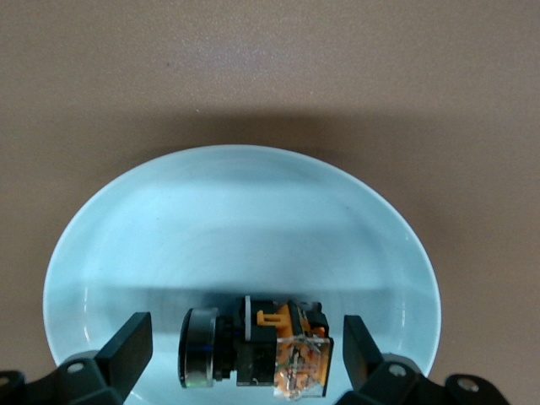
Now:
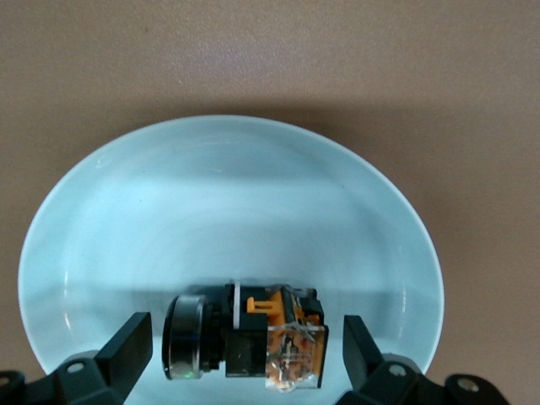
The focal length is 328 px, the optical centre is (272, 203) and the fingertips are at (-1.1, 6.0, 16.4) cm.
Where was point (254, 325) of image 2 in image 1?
[263, 337]
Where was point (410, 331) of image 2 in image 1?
[409, 335]
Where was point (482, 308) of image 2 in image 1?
[477, 310]
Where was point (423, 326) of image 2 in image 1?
[422, 331]
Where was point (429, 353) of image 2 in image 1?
[428, 357]
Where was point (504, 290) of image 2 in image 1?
[498, 292]
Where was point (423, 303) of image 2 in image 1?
[421, 307]
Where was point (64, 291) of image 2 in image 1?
[85, 300]
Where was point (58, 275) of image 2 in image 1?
[80, 285]
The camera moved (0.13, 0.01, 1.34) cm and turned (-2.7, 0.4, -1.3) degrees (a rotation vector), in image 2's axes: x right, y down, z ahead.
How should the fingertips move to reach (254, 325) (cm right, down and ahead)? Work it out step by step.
Same point in image 1: (263, 337)
Lens distortion: small
Without the rotation = (263, 337) rotated by (2.7, -0.4, 1.3) degrees = (258, 319)
Parallax in y = 319 − 325 = -6 px, too small to triangulate
Depth ≈ 13.2 cm
Right of the camera = (x − centre x) × depth ÷ focal length = (254 − 272) × 13.2 ÷ 328 = -0.7 cm
Down from the camera = (y − centre y) × depth ÷ focal length = (325 − 203) × 13.2 ÷ 328 = 4.9 cm
From the fingertips = (right, down, depth) − fingertips = (-0.7, 4.9, 13.2) − (-1.1, 6.0, 16.4) = (0.4, -1.1, -3.2) cm
Between the fingers? maybe
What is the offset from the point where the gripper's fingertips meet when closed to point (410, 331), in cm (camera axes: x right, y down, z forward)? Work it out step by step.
Same point in image 1: (409, 335)
Lens distortion: small, but the point shifts too little to triangulate reliably
Depth ≈ 15.3 cm
Right of the camera = (x − centre x) × depth ÷ focal length = (410 − 272) × 15.3 ÷ 328 = 6.4 cm
Down from the camera = (y − centre y) × depth ÷ focal length = (331 − 203) × 15.3 ÷ 328 = 6.0 cm
From the fingertips = (right, down, depth) − fingertips = (6.4, 6.0, 15.3) − (-1.1, 6.0, 16.4) = (7.5, 0.0, -1.1) cm
Between the fingers? no
